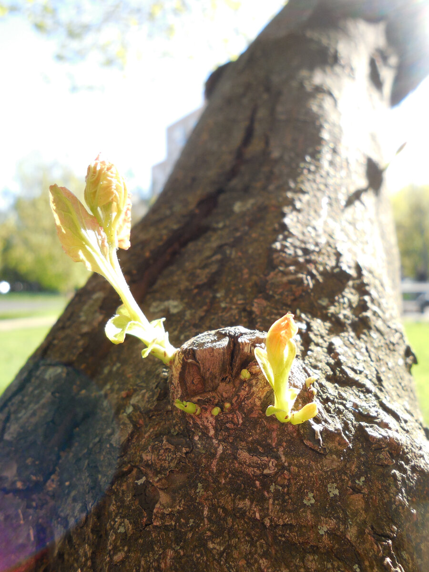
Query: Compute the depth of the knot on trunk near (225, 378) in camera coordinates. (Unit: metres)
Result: 0.136
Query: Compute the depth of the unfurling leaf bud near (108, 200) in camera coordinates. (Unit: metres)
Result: 0.137
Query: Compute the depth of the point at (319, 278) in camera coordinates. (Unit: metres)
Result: 0.189
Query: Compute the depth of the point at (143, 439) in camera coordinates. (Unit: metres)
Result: 0.148
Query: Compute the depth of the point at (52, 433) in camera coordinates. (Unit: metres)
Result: 0.170
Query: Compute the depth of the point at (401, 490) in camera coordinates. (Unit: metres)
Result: 0.134
